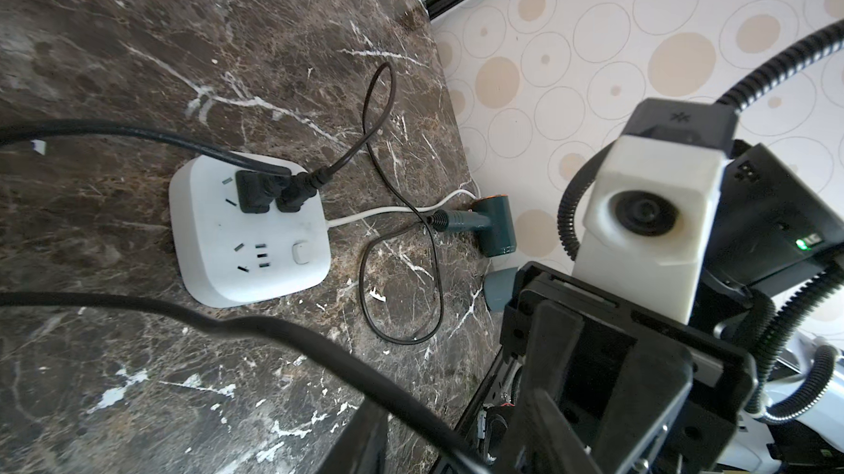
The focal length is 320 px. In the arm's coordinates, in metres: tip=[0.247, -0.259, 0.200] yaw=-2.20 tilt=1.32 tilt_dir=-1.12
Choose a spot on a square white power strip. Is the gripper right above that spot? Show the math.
Square white power strip: pixel (248, 258)
Where the gripper would land: (143, 422)
Gap right in the picture ≈ 0.008 m
Gap up in the picture ≈ 0.089 m
Picture right, in the arm's axes = (cos(yaw), sin(yaw)) = (cos(-2.20), sin(-2.20)) = (-0.589, -0.808)
Picture up, in the arm's axes = (-sin(yaw), cos(yaw)) = (0.808, -0.589)
Move = gap right · picture right + gap up · picture up = 0.008 · (-0.589, -0.808) + 0.089 · (0.808, -0.589) = (0.067, -0.059) m
Target = tip + move = (0.247, -0.259) + (0.067, -0.059) = (0.314, -0.318) m
Length of the move = √(0.067² + (-0.059)²) = 0.089 m
Lined up (within 0.02 m)? 0.089 ≥ 0.02, so no
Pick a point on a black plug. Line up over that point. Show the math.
Black plug: pixel (305, 184)
Where the gripper would land: (143, 422)
Gap right in the picture ≈ 0.016 m
Gap up in the picture ≈ 0.140 m
Picture right, in the arm's axes = (cos(yaw), sin(yaw)) = (cos(-2.20), sin(-2.20)) = (-0.589, -0.808)
Picture up, in the arm's axes = (-sin(yaw), cos(yaw)) = (0.808, -0.589)
Move = gap right · picture right + gap up · picture up = 0.016 · (-0.589, -0.808) + 0.140 · (0.808, -0.589) = (0.104, -0.095) m
Target = tip + move = (0.247, -0.259) + (0.104, -0.095) = (0.351, -0.354) m
Length of the move = √(0.104² + (-0.095)²) = 0.141 m
Lined up to begin with (within 0.02 m)? 0.141 ≥ 0.02, so no
